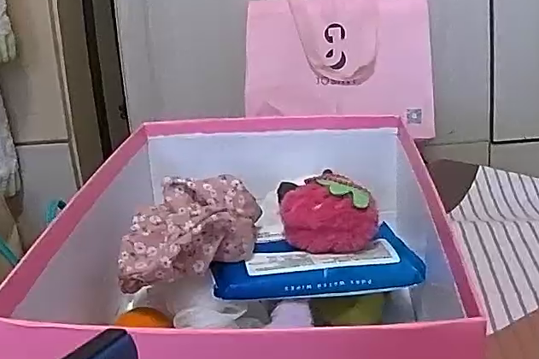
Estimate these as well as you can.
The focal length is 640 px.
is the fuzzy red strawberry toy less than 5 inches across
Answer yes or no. yes
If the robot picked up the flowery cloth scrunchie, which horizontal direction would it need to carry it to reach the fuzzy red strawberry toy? right
